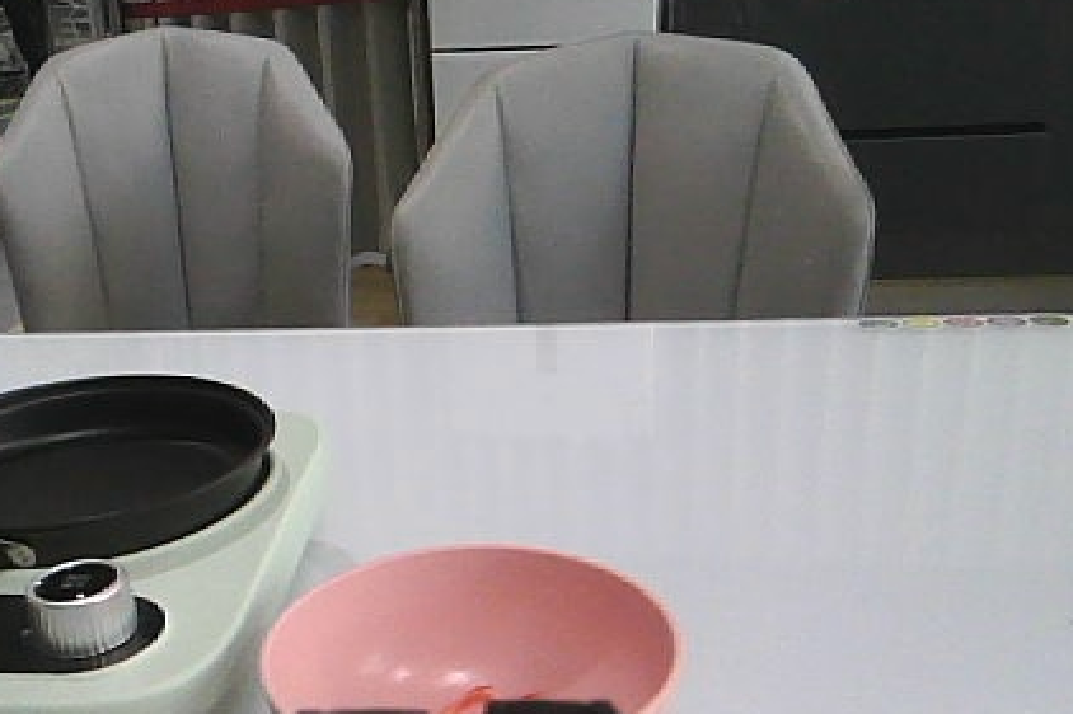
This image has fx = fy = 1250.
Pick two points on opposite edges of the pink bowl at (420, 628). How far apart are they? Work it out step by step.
Actual size ≈ 12.9 cm
Edge pixels: (263, 658), (680, 658)
Apparent size = 680 − 263 = 417 px
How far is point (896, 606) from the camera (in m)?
0.52
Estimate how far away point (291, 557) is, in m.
0.49
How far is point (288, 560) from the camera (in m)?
0.48
